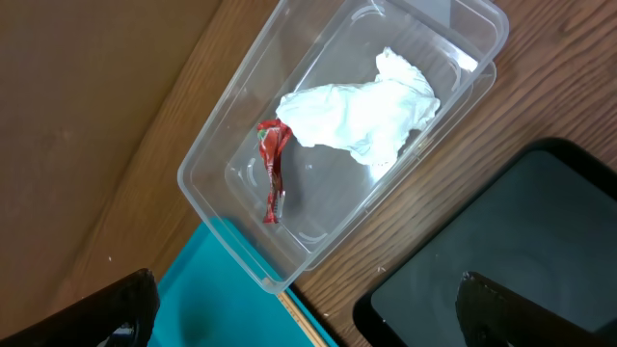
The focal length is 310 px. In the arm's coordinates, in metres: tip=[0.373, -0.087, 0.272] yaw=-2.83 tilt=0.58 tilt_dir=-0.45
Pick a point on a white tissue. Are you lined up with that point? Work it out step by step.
White tissue: pixel (357, 119)
Where the gripper would land: (415, 194)
Error right in the picture ~ -0.056 m
Error up in the picture ~ 0.082 m
Picture right, in the arm's axes = (cos(yaw), sin(yaw)) = (cos(-2.83), sin(-2.83)) = (-0.952, -0.307)
Picture up, in the arm's axes = (-sin(yaw), cos(yaw)) = (0.307, -0.952)
Move = error right * picture right + error up * picture up = -0.056 * (-0.952, -0.307) + 0.082 * (0.307, -0.952) = (0.078, -0.061) m
Target = tip + move = (0.373, -0.087) + (0.078, -0.061) = (0.451, -0.148) m
Length of the move = sqrt(0.078**2 + (-0.061)**2) = 0.099 m
Lined up (within 0.02 m)? 0.099 >= 0.02, so no
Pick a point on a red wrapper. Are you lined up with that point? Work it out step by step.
Red wrapper: pixel (273, 130)
Where the gripper would land: (415, 194)
Error right in the picture ~ -0.169 m
Error up in the picture ~ 0.074 m
Picture right, in the arm's axes = (cos(yaw), sin(yaw)) = (cos(-2.83), sin(-2.83)) = (-0.952, -0.307)
Picture up, in the arm's axes = (-sin(yaw), cos(yaw)) = (0.307, -0.952)
Move = error right * picture right + error up * picture up = -0.169 * (-0.952, -0.307) + 0.074 * (0.307, -0.952) = (0.184, -0.019) m
Target = tip + move = (0.373, -0.087) + (0.184, -0.019) = (0.557, -0.106) m
Length of the move = sqrt(0.184**2 + (-0.019)**2) = 0.185 m
Lined up (within 0.02 m)? 0.185 >= 0.02, so no
